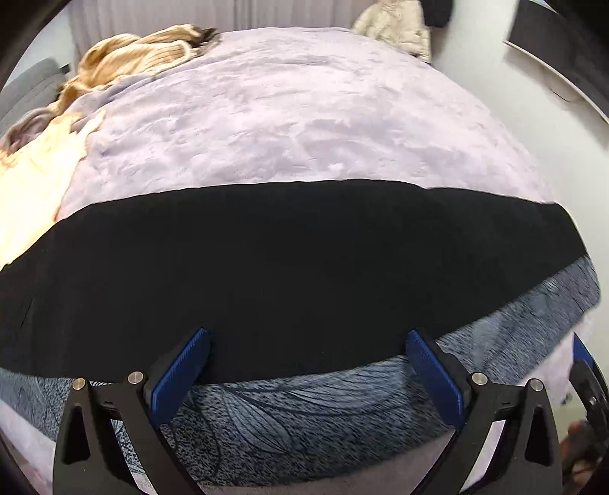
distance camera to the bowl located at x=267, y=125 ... not in this picture
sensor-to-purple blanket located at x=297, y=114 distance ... 24.3 cm
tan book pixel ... tan book not visible
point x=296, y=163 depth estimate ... 19.4 cm
